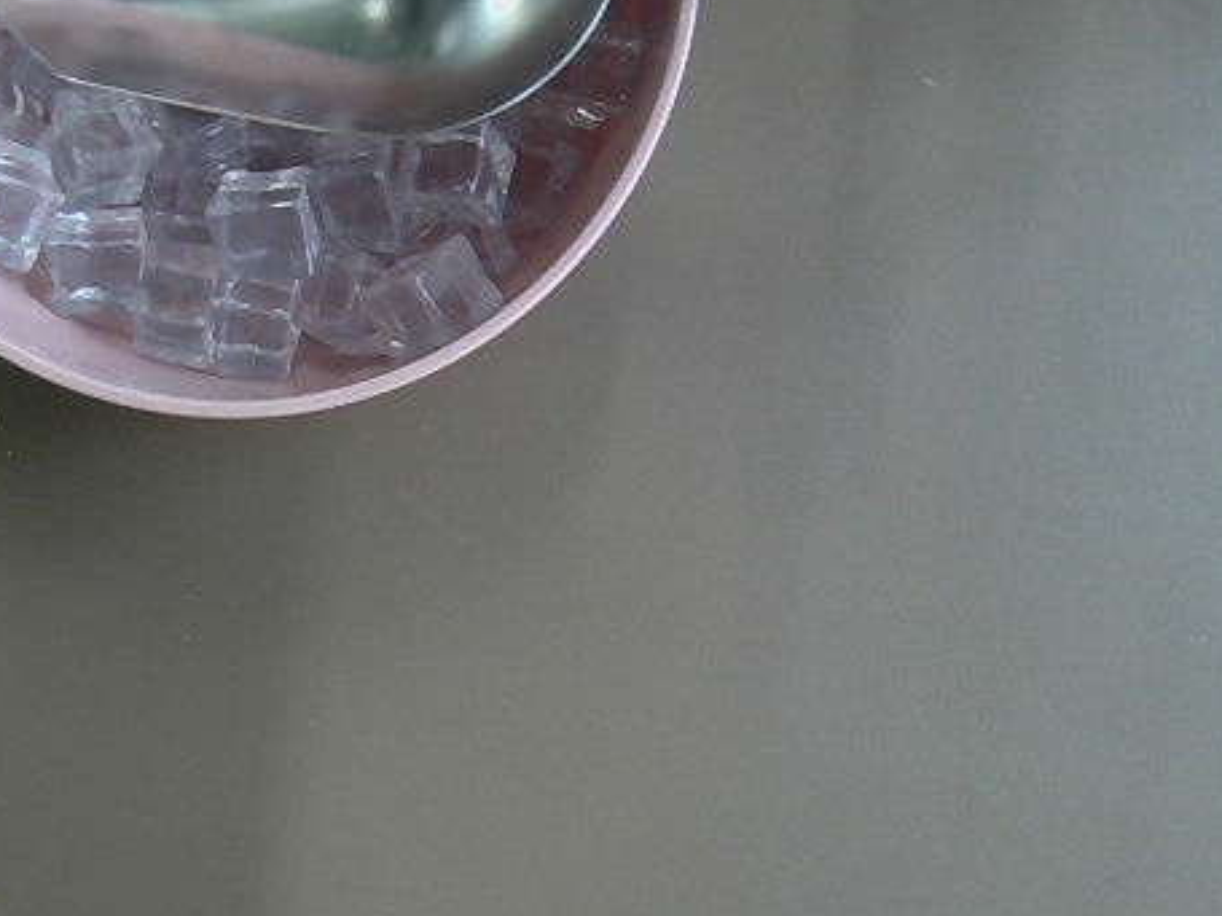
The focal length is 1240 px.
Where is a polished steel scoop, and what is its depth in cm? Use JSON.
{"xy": [315, 30], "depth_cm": 26.1}
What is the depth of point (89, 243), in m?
0.306
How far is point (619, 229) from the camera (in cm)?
35.8
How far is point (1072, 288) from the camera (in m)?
0.358
